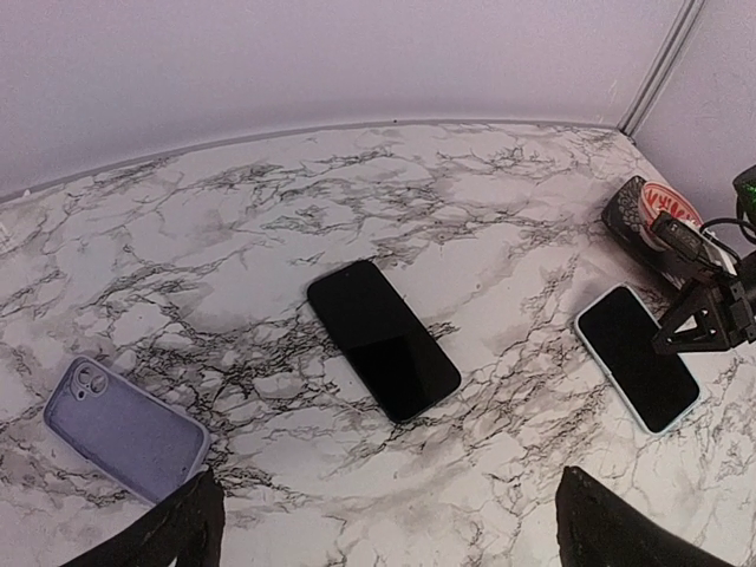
Operator: Which way, right or left, should the robot turn its wrist to bring the light-blue case at (150, 448) to the middle of the picture?
Robot: Left.
Operator: The light-blue case at (150, 448) would fall on which page of a book spread, left or right, if the image is printed mirrored?
Robot: Right.
